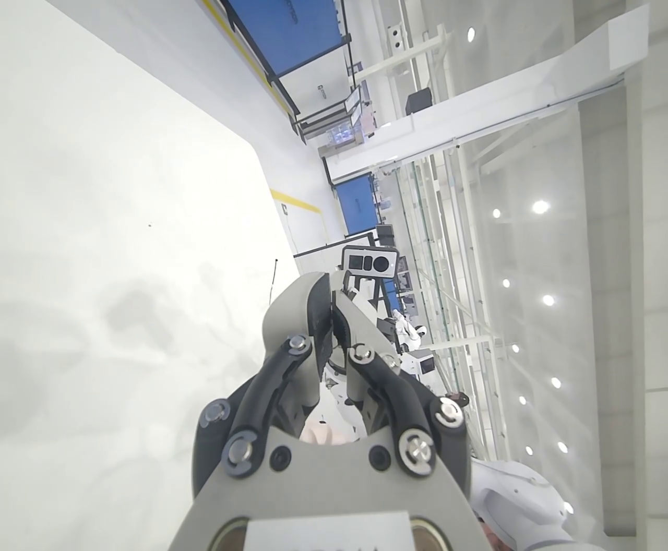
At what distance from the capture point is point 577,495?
10.205 ft

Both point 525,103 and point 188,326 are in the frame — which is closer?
point 188,326

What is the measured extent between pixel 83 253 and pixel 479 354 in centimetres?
532.0

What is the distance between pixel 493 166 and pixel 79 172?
4.403 metres

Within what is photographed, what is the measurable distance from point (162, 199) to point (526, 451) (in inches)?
241.20

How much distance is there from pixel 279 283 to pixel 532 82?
10.884 feet

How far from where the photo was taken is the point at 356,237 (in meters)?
1.192

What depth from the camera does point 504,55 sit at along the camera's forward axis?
8.277 feet

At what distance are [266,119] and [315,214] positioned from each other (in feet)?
3.714

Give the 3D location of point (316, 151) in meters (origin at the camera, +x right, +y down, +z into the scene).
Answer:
(-0.185, -2.297, 3.892)

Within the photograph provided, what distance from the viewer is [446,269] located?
4768mm

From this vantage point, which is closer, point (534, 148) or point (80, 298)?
point (80, 298)

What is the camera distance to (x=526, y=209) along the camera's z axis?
3.022 m

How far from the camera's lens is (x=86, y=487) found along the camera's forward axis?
17.4 centimetres

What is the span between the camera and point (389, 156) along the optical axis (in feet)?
10.148

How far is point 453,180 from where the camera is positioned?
3840 millimetres

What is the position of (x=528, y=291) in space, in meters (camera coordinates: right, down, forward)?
(2.859, 0.008, 3.346)

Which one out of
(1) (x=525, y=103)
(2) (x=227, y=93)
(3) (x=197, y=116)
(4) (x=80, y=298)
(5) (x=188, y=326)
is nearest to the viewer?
(4) (x=80, y=298)

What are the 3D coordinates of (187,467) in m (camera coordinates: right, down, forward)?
(-0.156, 0.196, 0.258)

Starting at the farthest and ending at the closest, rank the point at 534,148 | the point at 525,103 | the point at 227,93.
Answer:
the point at 534,148 → the point at 525,103 → the point at 227,93

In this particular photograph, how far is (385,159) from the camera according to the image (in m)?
3.125

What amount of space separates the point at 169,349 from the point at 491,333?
496.2 centimetres

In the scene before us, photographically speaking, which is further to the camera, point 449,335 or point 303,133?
point 449,335
